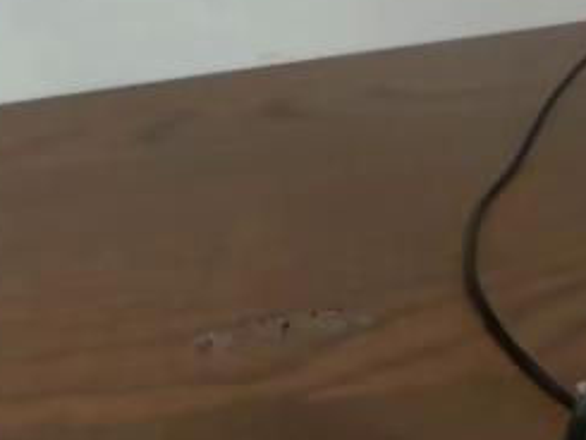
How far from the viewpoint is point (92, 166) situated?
1.636ft

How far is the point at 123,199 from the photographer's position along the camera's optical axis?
0.46 metres

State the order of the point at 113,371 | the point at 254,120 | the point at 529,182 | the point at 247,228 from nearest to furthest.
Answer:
1. the point at 113,371
2. the point at 247,228
3. the point at 529,182
4. the point at 254,120

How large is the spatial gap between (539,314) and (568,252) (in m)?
0.05

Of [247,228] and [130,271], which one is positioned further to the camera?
[247,228]

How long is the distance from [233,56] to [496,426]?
374mm

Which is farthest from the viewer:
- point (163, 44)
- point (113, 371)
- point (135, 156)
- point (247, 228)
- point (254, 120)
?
point (163, 44)

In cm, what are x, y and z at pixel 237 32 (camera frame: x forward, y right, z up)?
(59.5, -4.4, 14.4)

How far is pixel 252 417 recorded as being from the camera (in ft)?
1.06

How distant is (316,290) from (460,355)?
7.4 centimetres

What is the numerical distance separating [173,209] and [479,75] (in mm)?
261

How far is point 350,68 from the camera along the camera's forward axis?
60.7 centimetres

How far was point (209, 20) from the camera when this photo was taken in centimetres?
58.5

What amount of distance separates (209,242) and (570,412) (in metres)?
0.19

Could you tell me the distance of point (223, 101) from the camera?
0.57m

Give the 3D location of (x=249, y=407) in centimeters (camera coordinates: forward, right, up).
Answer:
(32.7, -1.9, -7.8)

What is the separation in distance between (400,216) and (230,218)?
93 mm

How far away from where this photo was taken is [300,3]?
59.4 centimetres

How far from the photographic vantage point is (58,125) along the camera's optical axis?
21.55 inches

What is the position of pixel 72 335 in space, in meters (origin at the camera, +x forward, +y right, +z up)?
(0.364, -0.106, -0.056)

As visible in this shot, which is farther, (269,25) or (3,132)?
(269,25)

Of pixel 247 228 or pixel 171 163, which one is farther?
pixel 171 163

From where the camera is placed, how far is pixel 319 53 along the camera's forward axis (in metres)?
0.62
